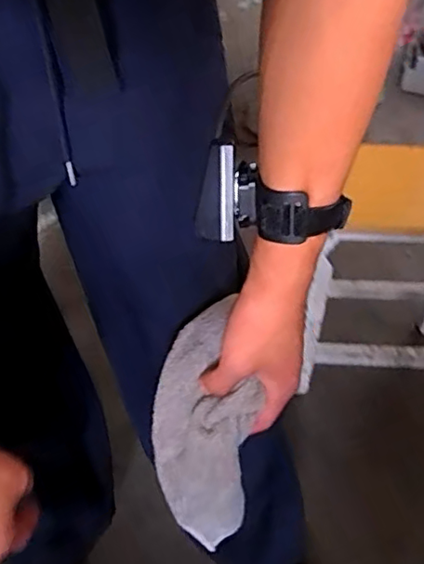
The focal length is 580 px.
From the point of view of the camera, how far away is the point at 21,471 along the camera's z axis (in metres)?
0.405

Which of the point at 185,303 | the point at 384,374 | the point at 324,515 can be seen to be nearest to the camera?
the point at 185,303

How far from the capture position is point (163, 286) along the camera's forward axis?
540 mm

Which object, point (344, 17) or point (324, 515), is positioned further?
point (324, 515)

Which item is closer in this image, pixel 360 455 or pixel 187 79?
pixel 187 79

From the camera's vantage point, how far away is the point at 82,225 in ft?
1.876

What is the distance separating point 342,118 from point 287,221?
0.073 meters

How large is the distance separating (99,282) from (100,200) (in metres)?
0.113

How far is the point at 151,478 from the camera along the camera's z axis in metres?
0.912

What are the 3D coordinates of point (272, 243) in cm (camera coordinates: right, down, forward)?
(4.0, -2.5, 38.3)

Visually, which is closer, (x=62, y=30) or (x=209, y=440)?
(x=62, y=30)

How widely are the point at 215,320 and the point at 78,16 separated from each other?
25.3cm

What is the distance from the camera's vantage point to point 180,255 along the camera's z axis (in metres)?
0.525

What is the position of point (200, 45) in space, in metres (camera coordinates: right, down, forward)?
(-0.010, -0.194, 0.467)

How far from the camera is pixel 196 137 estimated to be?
49.8 cm

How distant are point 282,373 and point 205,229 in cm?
12.3

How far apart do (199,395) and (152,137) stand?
215 mm

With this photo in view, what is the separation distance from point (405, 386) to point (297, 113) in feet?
2.872

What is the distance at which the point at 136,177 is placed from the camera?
1.625 ft

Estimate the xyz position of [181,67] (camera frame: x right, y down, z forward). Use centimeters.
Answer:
(-2.5, -17.6, 46.7)

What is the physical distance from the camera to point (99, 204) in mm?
528

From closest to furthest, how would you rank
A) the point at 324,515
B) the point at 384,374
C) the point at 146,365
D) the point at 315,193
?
the point at 315,193 → the point at 146,365 → the point at 324,515 → the point at 384,374

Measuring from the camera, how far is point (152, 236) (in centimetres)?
52.3
